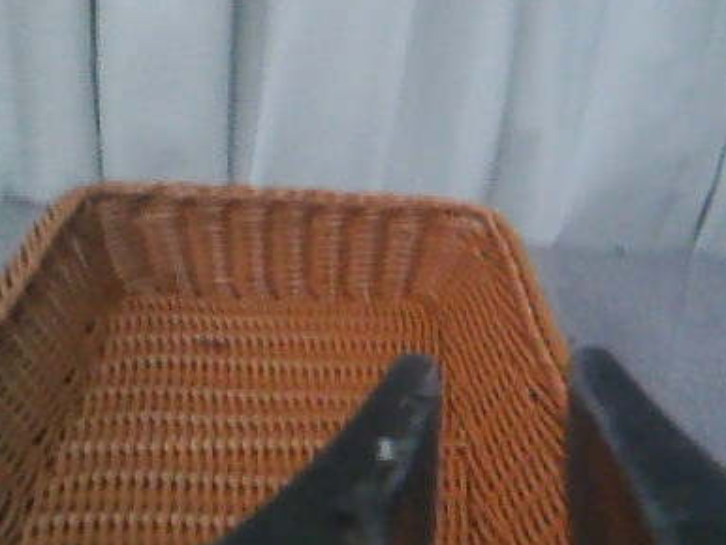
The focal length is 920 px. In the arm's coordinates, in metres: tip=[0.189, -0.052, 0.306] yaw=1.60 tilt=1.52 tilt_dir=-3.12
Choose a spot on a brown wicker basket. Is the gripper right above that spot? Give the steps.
Brown wicker basket: at (173, 339)
Where the gripper would land: below the picture
Error right in the picture ≈ -0.121 m
Error up in the picture ≈ 0.310 m
Picture right, in the arm's axes = (cos(yaw), sin(yaw)) = (cos(1.60), sin(1.60)) = (-0.029, 1.000)
Picture up, in the arm's axes = (-sin(yaw), cos(yaw)) = (-1.000, -0.029)
Move = error right × picture right + error up × picture up = -0.121 × (-0.029, 1.000) + 0.310 × (-1.000, -0.029) = (-0.306, -0.130) m
New position = tip + move = (0.189, -0.052) + (-0.306, -0.130) = (-0.117, -0.182) m
Length of the move = √((-0.306)² + (-0.130)²) = 0.332 m
Lined up (within 0.02 m)? 0.332 ≥ 0.02, so no
